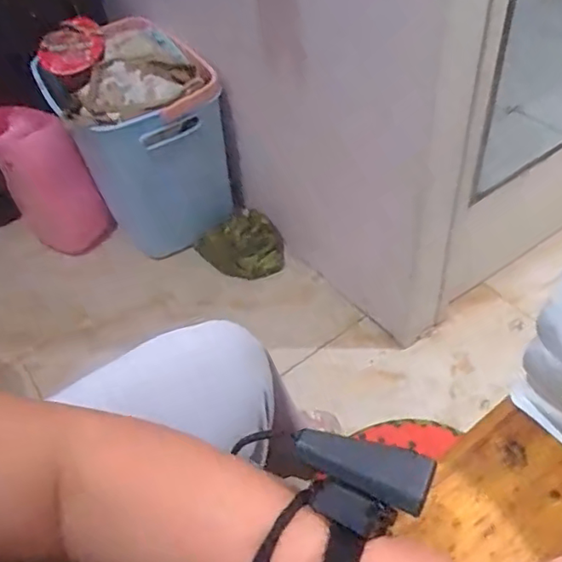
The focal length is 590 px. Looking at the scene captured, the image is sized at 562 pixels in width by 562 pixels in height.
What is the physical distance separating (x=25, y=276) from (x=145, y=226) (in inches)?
10.54

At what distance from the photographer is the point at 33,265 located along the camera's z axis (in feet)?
4.057

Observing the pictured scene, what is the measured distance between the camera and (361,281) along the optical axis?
1.423 meters

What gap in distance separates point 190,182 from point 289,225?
0.266 meters

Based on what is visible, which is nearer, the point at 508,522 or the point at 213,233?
the point at 508,522

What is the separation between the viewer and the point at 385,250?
1.382m

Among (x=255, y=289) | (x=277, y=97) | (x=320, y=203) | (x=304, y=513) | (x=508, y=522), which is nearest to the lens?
(x=304, y=513)

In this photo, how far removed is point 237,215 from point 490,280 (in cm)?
53.8

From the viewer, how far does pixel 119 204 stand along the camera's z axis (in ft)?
3.908

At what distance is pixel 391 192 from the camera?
1.307 m

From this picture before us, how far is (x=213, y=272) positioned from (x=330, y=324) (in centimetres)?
26.0

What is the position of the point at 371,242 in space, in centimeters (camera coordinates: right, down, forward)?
(21.1, -9.0, 137.5)

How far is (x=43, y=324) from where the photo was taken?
3.723 ft

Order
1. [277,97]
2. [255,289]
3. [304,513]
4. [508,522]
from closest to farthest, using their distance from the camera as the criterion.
[304,513]
[508,522]
[277,97]
[255,289]

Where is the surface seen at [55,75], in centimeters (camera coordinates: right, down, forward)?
(-43.5, -39.7, 114.0)

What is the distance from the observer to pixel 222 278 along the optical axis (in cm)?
117.9

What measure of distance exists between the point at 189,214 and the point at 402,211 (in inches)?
18.63

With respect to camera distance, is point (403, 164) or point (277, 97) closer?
point (277, 97)

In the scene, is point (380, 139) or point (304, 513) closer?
point (304, 513)

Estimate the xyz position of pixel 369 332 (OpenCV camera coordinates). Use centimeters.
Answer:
(16.3, 9.5, 109.3)

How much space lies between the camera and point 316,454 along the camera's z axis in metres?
0.300

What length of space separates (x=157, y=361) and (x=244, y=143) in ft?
2.199

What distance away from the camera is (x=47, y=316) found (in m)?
1.140
